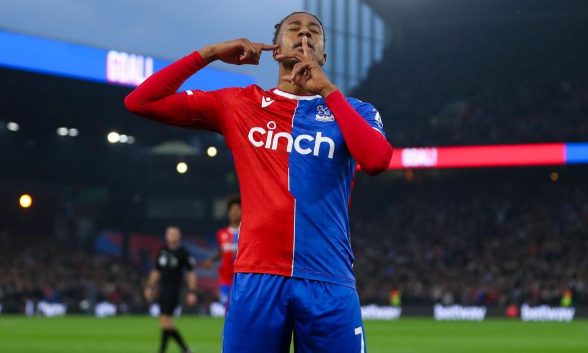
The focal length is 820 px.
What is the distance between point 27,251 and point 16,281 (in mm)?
5242

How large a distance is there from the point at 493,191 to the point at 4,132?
68.8 feet

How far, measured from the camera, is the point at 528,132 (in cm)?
3259

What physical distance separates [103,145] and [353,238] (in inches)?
476

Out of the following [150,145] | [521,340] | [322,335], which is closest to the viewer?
[322,335]

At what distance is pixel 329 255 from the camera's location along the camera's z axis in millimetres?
3186

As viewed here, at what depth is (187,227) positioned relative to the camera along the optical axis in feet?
133

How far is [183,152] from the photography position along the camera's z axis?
112 ft

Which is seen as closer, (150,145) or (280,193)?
(280,193)

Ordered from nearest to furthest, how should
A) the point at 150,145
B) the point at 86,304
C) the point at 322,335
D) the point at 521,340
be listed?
the point at 322,335, the point at 521,340, the point at 86,304, the point at 150,145

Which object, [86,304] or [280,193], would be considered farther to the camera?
[86,304]

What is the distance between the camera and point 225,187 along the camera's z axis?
129 feet

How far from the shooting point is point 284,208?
3.17 m

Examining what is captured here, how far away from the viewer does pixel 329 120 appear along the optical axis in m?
3.28

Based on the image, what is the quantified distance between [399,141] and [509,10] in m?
10.2

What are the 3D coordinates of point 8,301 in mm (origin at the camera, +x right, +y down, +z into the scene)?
(-10165, 4444, 29156)

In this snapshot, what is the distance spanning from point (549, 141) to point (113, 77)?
16.1m

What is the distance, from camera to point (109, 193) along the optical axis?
38781 millimetres

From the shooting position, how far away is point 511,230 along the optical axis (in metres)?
34.3

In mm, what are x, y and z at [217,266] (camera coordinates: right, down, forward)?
(-3482, 4125, 37344)

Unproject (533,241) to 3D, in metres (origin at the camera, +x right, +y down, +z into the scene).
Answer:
(9.70, 2.62, 33.16)

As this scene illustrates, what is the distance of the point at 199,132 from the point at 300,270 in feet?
108

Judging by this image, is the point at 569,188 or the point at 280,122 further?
the point at 569,188
